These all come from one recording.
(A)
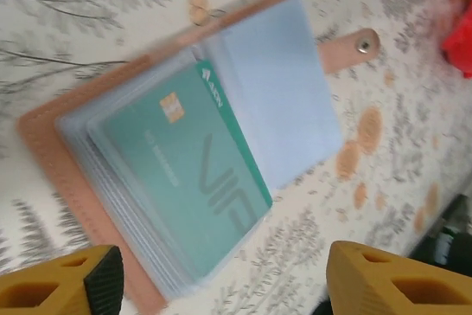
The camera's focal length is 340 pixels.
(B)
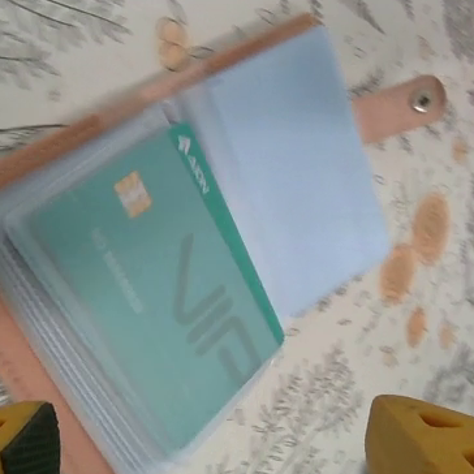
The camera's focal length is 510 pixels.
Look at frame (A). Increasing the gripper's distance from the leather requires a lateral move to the left.
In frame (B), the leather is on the right.
